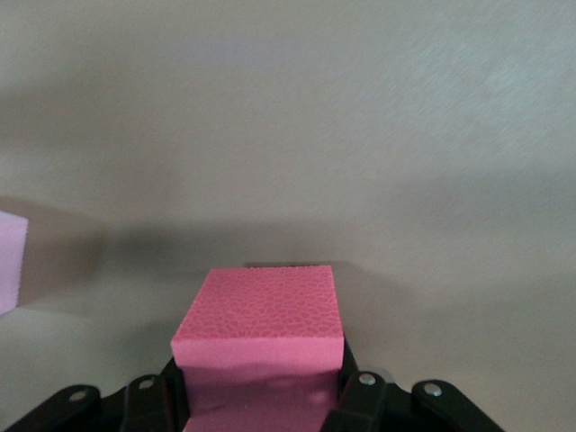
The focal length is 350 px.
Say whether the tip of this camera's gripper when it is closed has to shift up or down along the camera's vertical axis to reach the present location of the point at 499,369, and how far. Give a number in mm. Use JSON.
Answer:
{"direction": "down", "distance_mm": 22}

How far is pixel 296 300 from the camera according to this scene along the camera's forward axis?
0.140m

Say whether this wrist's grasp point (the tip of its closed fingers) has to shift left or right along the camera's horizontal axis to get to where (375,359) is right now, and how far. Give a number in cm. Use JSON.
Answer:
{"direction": "right", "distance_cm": 5.9}

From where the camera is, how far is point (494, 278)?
0.588 feet

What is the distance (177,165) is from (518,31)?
0.600 feet

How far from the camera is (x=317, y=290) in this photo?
0.149m

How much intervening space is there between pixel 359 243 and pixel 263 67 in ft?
0.344

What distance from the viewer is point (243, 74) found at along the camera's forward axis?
0.182 m

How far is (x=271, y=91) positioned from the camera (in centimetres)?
18.1

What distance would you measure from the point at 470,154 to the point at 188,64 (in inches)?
6.03

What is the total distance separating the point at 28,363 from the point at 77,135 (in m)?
0.153

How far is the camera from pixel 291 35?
17.6 cm

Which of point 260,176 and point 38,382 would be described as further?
point 38,382

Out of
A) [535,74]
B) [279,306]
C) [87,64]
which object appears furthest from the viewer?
[87,64]

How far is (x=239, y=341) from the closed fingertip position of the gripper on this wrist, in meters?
0.052

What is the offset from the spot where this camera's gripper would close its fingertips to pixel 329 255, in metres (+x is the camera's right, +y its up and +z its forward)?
(0.032, 0.039, 0.025)

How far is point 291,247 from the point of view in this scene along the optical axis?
191 millimetres

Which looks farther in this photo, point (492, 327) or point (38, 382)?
point (38, 382)

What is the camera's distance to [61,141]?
20.0 centimetres

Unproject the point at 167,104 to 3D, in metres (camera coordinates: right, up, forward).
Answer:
(-0.067, 0.061, 0.189)

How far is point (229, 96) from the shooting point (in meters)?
0.184

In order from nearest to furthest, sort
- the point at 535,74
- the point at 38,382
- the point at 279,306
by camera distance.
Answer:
the point at 279,306, the point at 535,74, the point at 38,382

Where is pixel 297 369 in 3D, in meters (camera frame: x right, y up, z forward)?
(0.003, -0.052, 0.119)

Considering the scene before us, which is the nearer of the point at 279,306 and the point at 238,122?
the point at 279,306

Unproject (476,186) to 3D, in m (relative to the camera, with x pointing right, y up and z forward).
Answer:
(0.094, 0.015, 0.175)

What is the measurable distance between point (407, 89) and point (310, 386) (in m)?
0.143

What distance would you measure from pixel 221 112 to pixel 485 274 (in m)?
0.163
